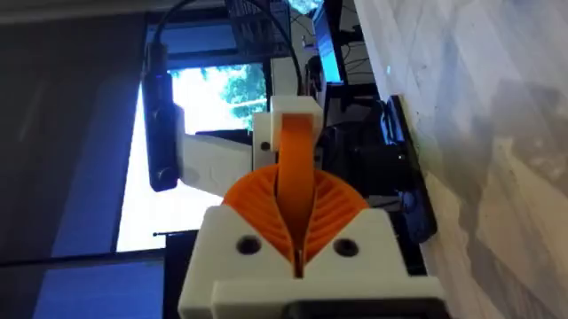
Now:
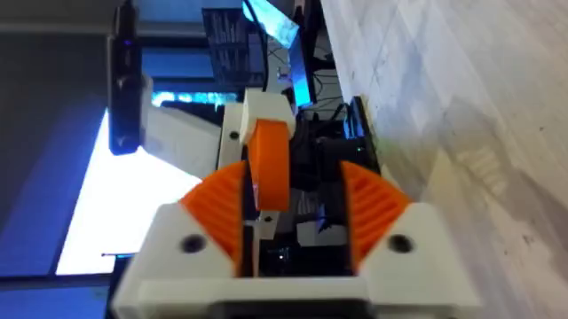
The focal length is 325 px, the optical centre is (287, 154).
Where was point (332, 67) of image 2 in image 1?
[361, 39]
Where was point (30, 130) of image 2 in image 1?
[72, 120]
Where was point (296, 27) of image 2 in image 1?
[320, 0]
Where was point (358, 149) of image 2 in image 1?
[399, 156]
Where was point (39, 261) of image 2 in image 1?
[99, 242]
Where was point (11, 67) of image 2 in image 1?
[46, 60]
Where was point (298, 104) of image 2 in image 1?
[327, 79]
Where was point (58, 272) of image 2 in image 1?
[118, 250]
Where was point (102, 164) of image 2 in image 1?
[142, 147]
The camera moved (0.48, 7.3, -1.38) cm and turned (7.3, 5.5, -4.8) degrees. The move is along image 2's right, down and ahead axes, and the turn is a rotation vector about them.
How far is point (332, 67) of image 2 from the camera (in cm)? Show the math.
Match in image 1: (361, 39)
Lens distortion: small
Without the rotation = (361, 39) rotated by (-7.3, -5.5, 4.8) degrees = (334, 90)
Parallax in y = 90 − 67 = 23 px
Pixels from centre = 90 − 154 = -64 px
Depth = (focal length × move down − pixels from centre × move ahead) / parallax = (325 × 7.3 − (-64) × (-1.38)) / 23 = (2372.5 − 88.32) / 23 = 2284.18 / 23 = 99.3 cm
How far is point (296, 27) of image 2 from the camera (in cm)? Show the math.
Match in image 1: (320, 0)
Lens distortion: small
Without the rotation = (320, 0) rotated by (-7.3, -5.5, 4.8) degrees = (298, 51)
Parallax in y = 51 − 27 = 24 px
Pixels from centre = 51 − 154 = -103 px
Depth = (focal length × move down − pixels from centre × move ahead) / parallax = (325 × 7.3 − (-103) × (-1.38)) / 24 = (2372.5 − 142.14) / 24 = 2230.36 / 24 = 92.9 cm
